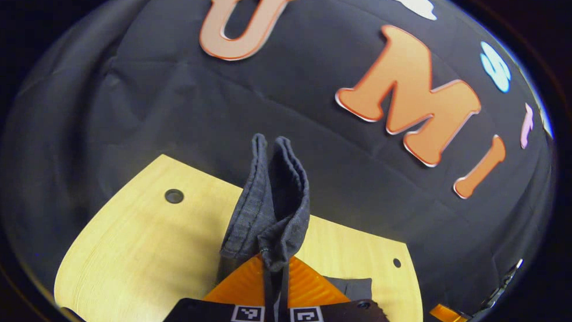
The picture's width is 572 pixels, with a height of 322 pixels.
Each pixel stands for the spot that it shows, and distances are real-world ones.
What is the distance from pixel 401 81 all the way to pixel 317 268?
61.5cm

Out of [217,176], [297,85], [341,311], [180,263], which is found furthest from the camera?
[217,176]

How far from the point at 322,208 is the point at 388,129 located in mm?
369

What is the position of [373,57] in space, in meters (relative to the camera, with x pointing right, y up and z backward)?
(0.222, 0.300, -0.361)

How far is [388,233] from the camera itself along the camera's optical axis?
2.148ft

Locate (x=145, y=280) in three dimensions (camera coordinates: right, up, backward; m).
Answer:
(-0.280, -0.264, -0.215)

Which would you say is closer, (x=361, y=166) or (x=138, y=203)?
(x=138, y=203)

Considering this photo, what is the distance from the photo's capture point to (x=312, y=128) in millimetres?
475

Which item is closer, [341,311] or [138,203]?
[341,311]

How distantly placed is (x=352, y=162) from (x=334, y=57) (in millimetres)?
328

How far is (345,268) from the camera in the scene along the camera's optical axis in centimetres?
45.6

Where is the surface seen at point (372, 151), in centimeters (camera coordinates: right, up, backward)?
(25.0, 3.7, -49.6)

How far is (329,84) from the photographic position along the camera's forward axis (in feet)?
1.354

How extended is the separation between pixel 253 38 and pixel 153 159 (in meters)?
0.555

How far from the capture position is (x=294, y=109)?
0.451 metres

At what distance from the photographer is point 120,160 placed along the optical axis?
483 millimetres

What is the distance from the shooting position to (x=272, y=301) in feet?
0.225

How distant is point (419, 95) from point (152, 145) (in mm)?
850

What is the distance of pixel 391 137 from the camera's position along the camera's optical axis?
0.469 metres

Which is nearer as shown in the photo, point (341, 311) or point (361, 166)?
point (341, 311)

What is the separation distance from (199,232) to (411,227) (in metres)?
0.789

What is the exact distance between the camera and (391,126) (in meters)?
0.452

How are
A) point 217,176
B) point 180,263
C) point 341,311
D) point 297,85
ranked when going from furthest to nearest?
point 217,176 > point 297,85 > point 180,263 > point 341,311
